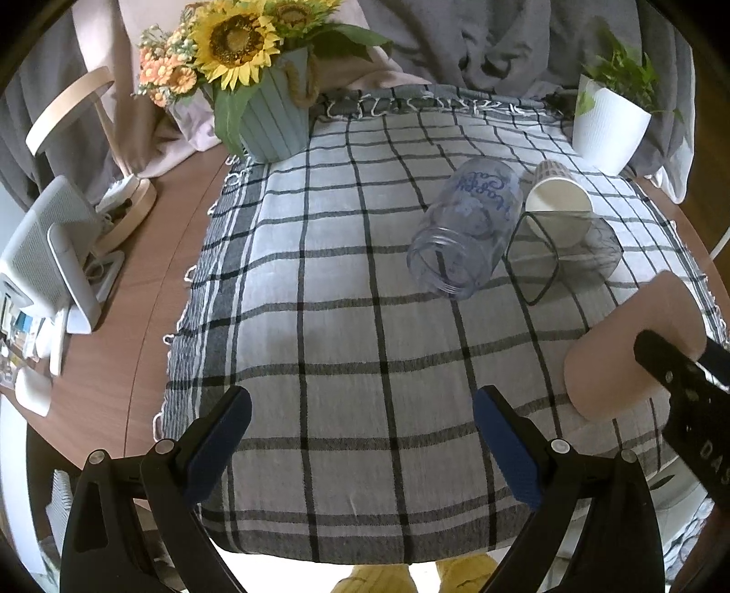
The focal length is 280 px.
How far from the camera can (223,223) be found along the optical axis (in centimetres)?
29.2

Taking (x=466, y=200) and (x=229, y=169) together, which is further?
(x=229, y=169)

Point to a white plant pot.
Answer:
(607,127)

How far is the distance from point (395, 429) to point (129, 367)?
0.272m

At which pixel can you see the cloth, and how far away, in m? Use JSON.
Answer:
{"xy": [342, 319], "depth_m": 0.213}

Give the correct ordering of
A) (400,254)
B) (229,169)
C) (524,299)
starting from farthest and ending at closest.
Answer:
(229,169)
(400,254)
(524,299)

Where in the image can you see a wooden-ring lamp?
(141, 207)

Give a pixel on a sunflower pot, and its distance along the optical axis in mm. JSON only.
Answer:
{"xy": [269, 118], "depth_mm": 284}

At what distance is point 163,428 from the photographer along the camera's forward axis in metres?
0.180

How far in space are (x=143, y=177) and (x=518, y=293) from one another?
692mm

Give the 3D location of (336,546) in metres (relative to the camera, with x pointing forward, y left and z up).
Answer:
(0.132, 0.016, -0.153)

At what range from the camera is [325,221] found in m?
0.269

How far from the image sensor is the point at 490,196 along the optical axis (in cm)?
17.6

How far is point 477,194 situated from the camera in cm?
17.7

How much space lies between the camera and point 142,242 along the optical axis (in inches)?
12.46

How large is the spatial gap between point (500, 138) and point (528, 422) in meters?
0.439

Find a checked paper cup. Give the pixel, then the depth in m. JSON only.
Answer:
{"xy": [557, 196], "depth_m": 0.194}

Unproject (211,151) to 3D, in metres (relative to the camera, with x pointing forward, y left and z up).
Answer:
(0.440, 0.306, 0.319)

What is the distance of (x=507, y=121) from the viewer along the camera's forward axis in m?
0.379

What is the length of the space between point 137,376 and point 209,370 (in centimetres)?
10.5

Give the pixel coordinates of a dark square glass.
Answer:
(566, 255)

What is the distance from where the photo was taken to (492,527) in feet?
0.413

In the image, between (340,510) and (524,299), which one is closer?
(340,510)
